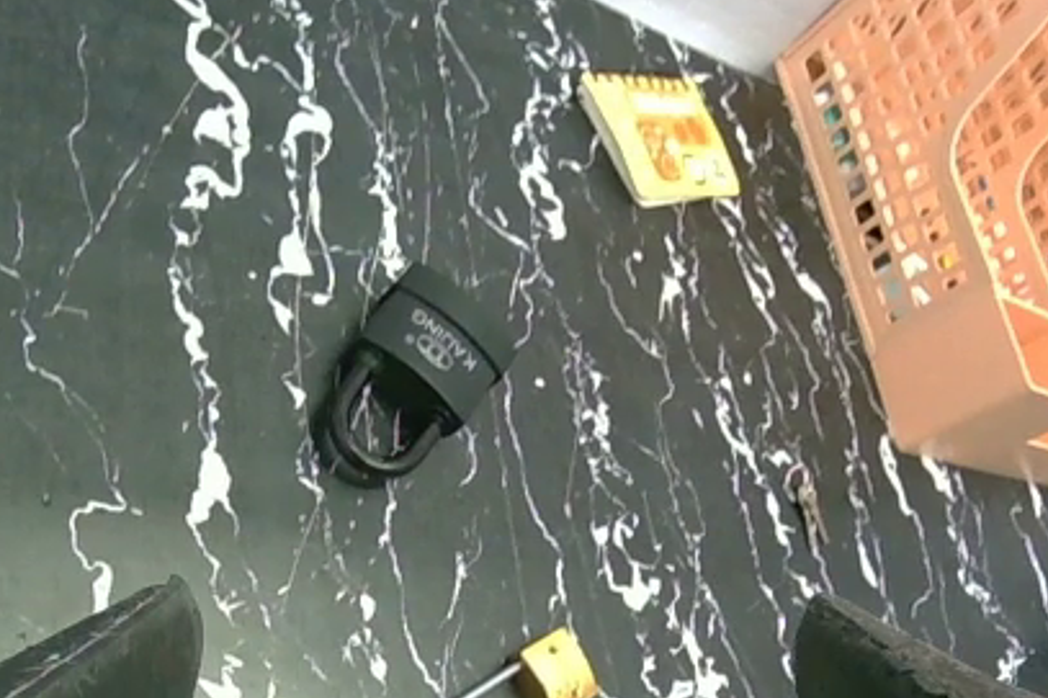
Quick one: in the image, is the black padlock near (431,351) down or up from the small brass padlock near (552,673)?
up
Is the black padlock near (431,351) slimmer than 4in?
yep
